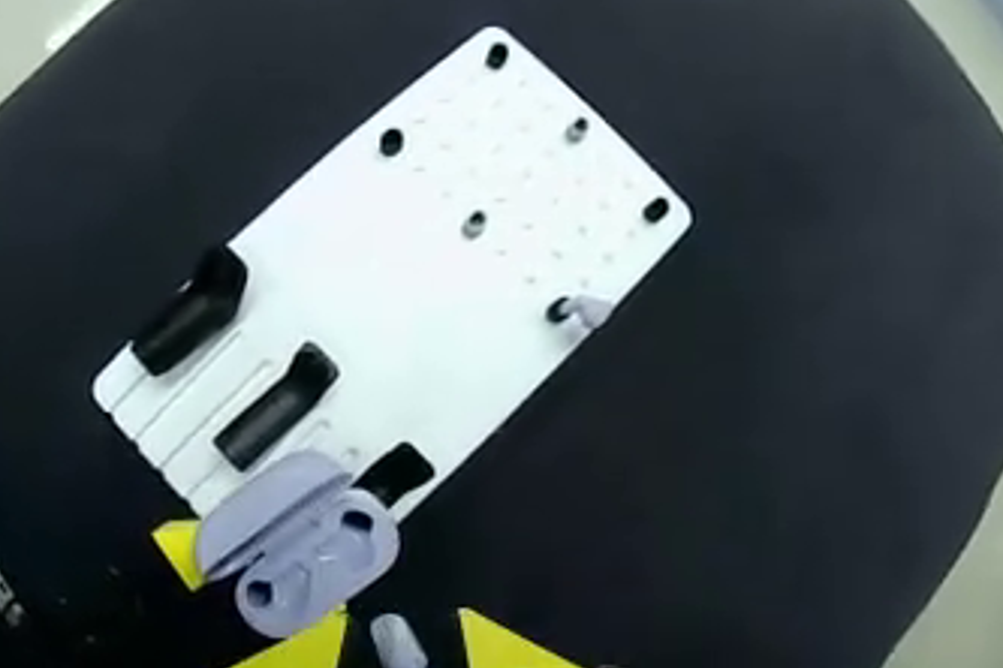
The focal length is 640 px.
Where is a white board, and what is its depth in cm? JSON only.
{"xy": [423, 299], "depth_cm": 31.0}
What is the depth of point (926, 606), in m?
0.327
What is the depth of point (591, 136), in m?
0.322
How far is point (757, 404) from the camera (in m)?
0.321
